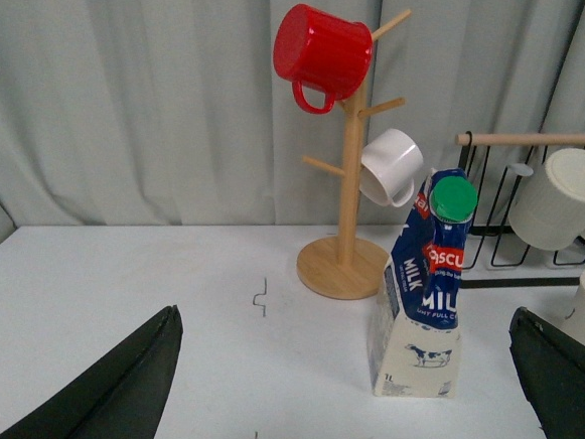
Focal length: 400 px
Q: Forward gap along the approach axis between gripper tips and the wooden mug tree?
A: Approx. 340 millimetres.
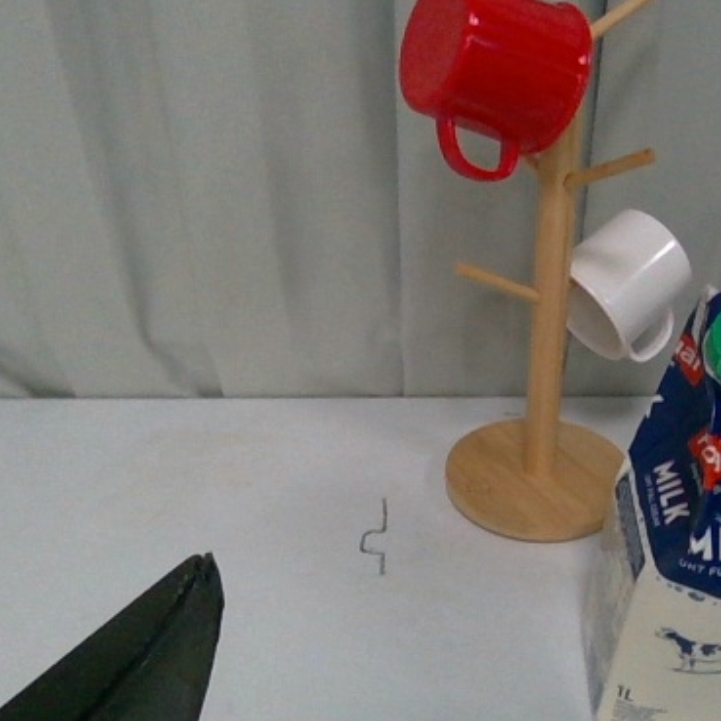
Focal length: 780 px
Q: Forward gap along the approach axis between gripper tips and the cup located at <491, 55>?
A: Approx. 294 millimetres.
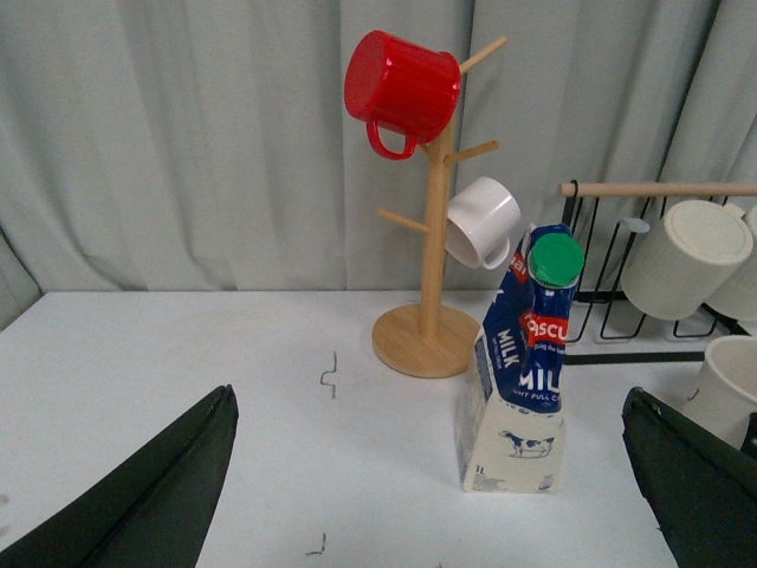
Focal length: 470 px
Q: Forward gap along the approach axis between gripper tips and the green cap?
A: Approx. 165 millimetres.
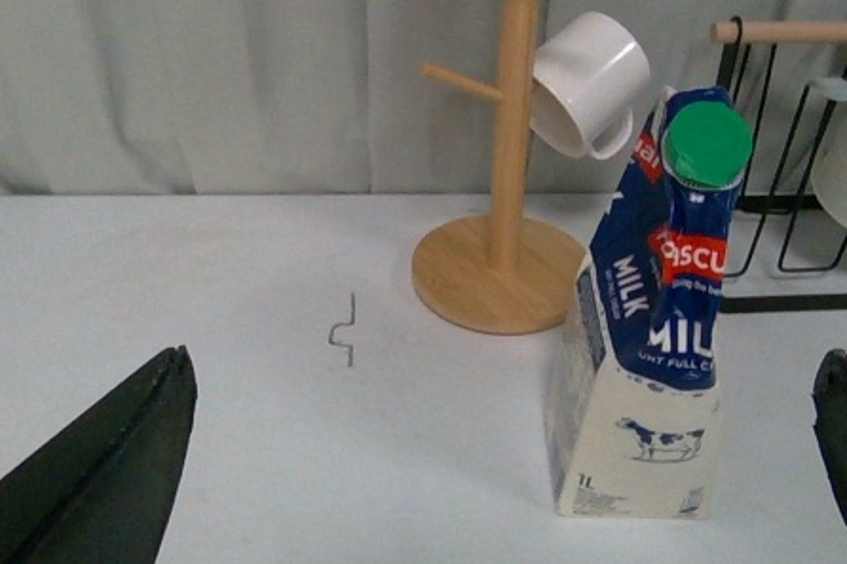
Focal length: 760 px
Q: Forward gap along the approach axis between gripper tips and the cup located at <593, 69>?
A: Approx. 350 millimetres.
